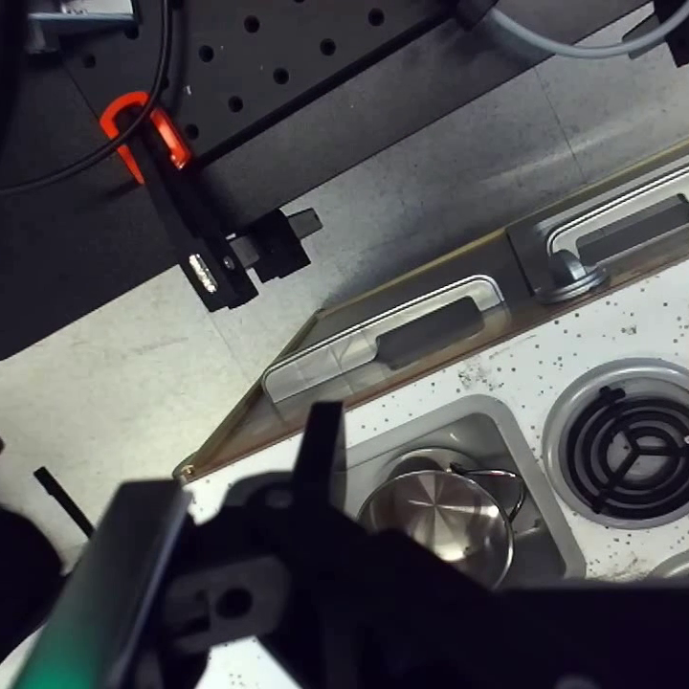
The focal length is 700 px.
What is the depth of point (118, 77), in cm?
34.2
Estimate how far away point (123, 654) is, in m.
0.076
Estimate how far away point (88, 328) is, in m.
1.181
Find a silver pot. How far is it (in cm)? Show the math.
Pixel: (428, 503)
Edges: (391, 478), (513, 535)
Size in the image = sqrt((513 - 391)**2 + (535 - 478)**2) = 135 px
Physical size ~ 11.2 cm
Depth = focal length * physical size / size in the image = 700 * 11.2 / 135 = 58.1 cm
